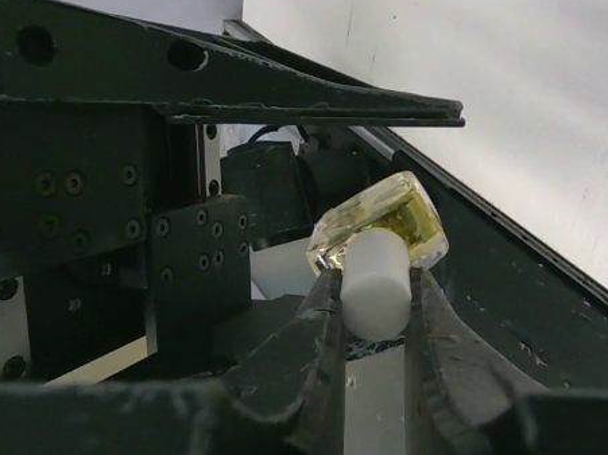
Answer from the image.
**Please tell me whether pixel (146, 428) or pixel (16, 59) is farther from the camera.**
That would be pixel (16, 59).

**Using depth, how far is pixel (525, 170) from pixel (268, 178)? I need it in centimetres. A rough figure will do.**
Best guess: 22 cm.

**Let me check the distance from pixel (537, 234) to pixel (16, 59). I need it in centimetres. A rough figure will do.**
I get 33 cm.

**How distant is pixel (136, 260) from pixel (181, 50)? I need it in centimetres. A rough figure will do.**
Looks like 6 cm.

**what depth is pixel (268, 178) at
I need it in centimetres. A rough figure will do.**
It's 50 cm away.

